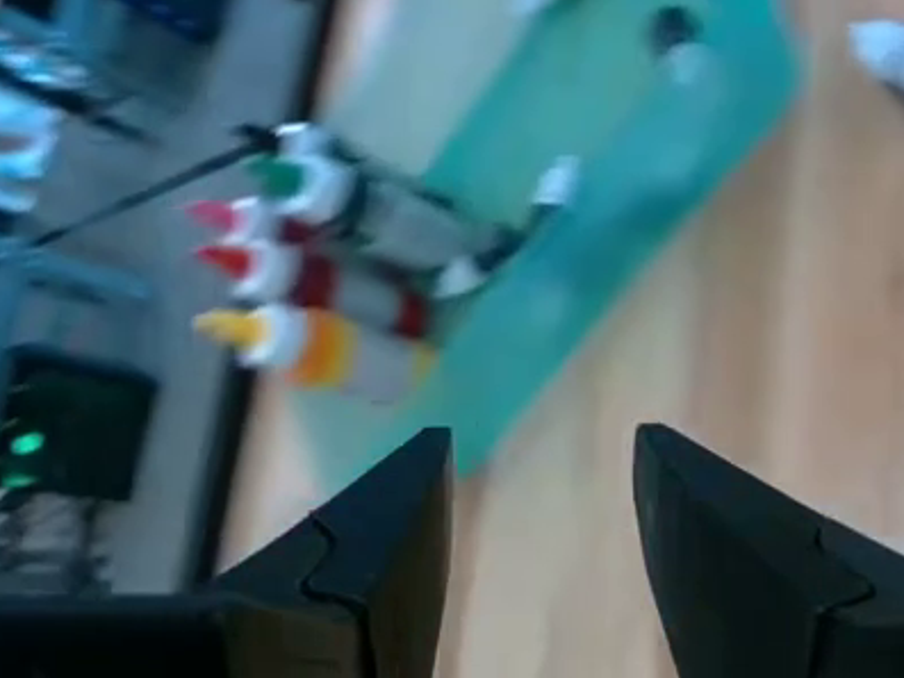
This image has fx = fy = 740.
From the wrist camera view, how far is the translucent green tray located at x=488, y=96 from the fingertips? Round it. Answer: 33 cm.
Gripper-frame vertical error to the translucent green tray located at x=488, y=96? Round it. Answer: 4 cm up.
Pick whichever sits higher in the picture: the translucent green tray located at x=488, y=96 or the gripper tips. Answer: The translucent green tray located at x=488, y=96.
